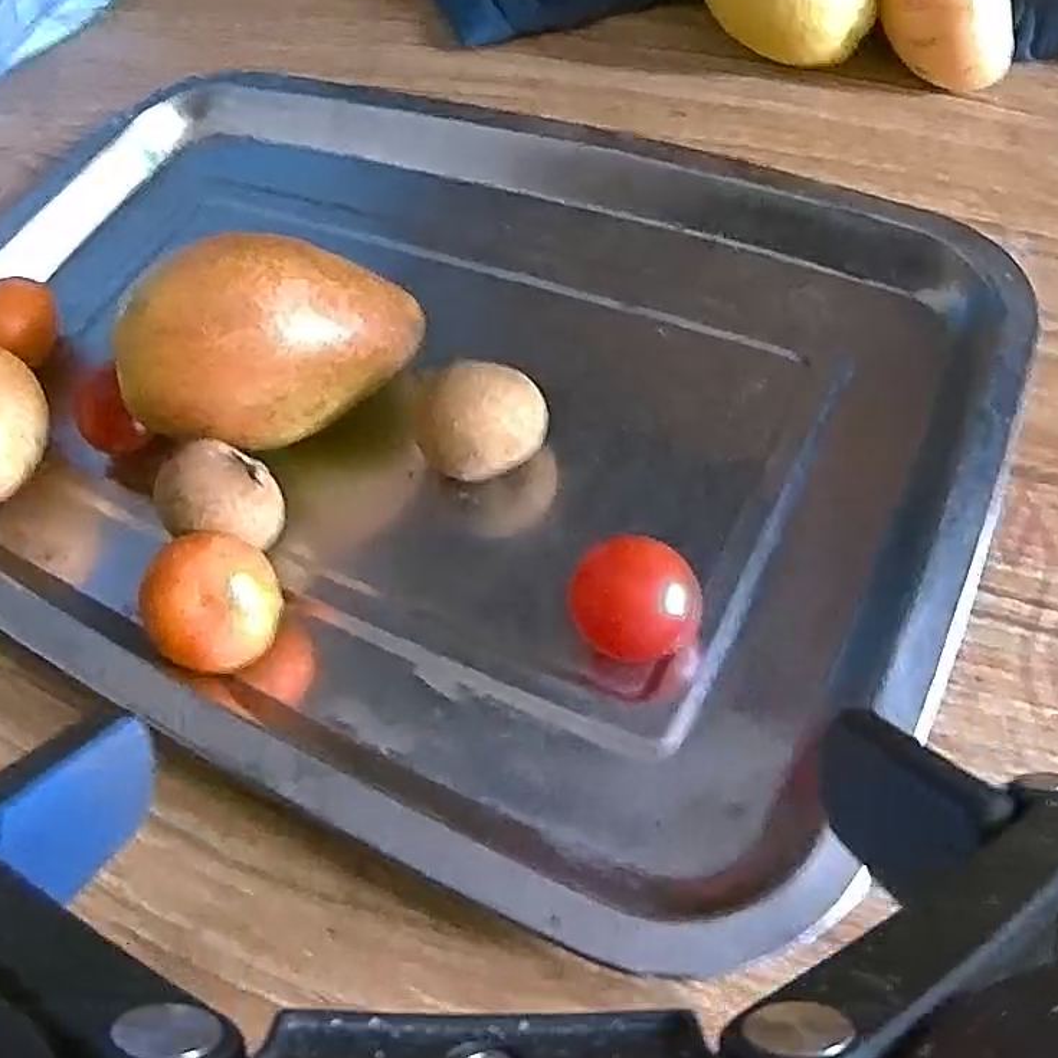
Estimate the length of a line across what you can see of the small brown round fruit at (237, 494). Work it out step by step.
Actual size ≈ 2.9 cm
Opposite edges: (156, 480), (284, 503)
Size in pixels = √((284 - 156)² + (503 - 480)²) = 130 px
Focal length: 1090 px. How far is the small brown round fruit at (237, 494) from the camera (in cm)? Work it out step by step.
Depth = focal length · actual size / size in pixels = 1090 · 2.9 / 130 = 24.3 cm
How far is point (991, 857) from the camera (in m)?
0.076
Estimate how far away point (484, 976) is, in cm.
17.8
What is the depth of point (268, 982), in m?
0.182
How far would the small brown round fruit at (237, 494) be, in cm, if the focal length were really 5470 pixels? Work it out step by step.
Depth = focal length · actual size / size in pixels = 5470 · 2.9 / 130 = 122.0 cm
